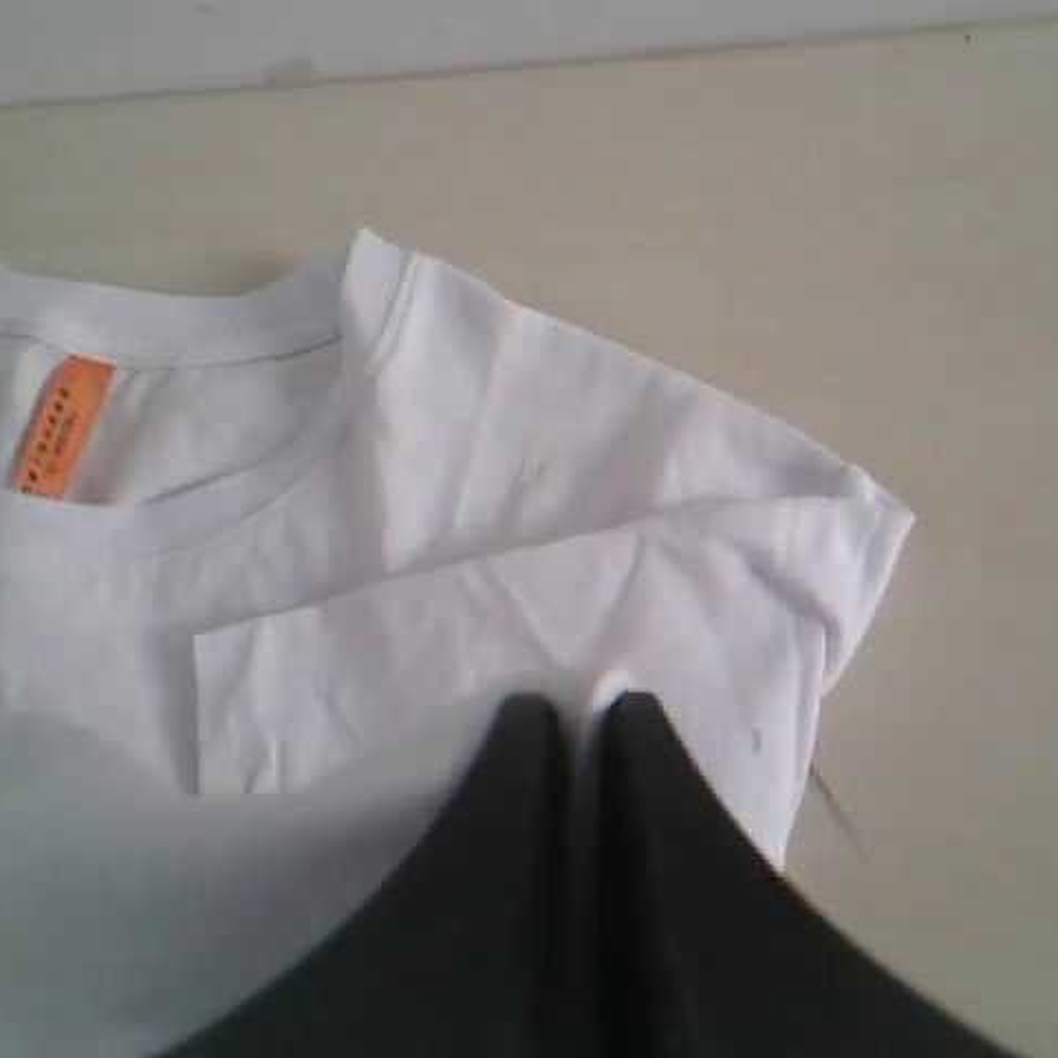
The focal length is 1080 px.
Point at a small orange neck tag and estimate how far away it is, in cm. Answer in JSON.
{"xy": [71, 402], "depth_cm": 34.2}
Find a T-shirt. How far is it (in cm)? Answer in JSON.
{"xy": [375, 497], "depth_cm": 29.9}
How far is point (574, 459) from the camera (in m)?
0.296
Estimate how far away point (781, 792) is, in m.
0.250
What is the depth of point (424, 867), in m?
0.081
